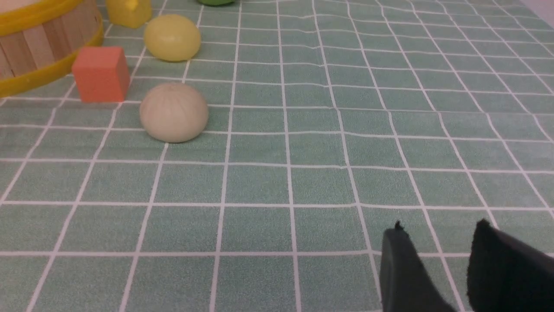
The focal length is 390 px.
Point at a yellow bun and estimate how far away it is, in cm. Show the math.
Position in the image: (172, 33)
Opposite edges: (143, 37), (200, 37)
Size in the image = 200 - 143 = 57 px
True size: about 5.6 cm
Depth = focal length * true size / size in the image = 390 * 5.6 / 57 = 38.3 cm
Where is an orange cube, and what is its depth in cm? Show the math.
Position in the image: (101, 70)
Opposite edges: (101, 46), (101, 102)
Size in the image = 102 - 46 = 56 px
True size: about 4.9 cm
Depth = focal length * true size / size in the image = 390 * 4.9 / 56 = 34.1 cm
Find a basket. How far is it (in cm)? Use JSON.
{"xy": [49, 27], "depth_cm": 34.4}
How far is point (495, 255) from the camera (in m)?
0.10
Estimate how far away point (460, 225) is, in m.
0.27
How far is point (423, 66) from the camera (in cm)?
43.4
